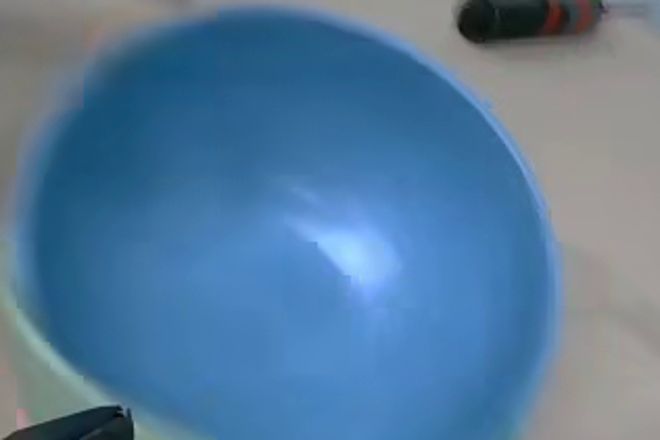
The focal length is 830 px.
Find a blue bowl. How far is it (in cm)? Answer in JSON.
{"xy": [283, 238], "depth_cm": 25.7}
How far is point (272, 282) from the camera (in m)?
0.252
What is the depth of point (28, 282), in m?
0.176
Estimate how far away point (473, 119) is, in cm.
23.9
